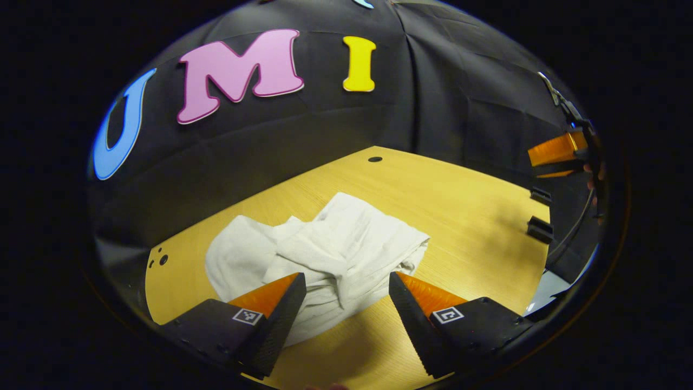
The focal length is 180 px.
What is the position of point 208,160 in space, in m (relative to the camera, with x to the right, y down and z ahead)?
(-0.381, -0.118, 0.358)

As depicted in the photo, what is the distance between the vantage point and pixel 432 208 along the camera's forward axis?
337mm

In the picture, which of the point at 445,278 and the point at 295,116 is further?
the point at 295,116

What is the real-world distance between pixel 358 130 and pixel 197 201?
65.8cm

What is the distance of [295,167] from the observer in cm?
57.3

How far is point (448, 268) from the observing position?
0.208 metres

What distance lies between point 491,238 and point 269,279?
36.6cm

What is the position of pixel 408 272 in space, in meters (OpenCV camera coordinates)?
(0.087, 0.119, 0.212)

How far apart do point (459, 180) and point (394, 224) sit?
1.000 ft

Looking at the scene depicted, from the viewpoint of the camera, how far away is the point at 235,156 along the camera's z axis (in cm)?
40.9

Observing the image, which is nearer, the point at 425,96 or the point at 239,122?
the point at 239,122

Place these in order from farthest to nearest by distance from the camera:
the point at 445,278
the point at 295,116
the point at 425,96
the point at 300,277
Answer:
the point at 425,96 > the point at 295,116 > the point at 445,278 > the point at 300,277

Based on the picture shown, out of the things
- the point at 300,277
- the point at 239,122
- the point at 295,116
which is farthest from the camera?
the point at 295,116

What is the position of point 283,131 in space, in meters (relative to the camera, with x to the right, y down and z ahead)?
(-0.190, -0.228, 0.466)

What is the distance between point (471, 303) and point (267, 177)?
58.8cm

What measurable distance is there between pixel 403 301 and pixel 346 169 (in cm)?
51.6

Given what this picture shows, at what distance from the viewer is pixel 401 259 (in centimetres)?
21.5

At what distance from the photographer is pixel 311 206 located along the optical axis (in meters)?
0.416

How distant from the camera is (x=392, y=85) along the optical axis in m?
0.595

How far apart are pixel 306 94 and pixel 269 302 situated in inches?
22.14

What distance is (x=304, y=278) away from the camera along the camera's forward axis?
139 mm

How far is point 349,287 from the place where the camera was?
18.5 centimetres
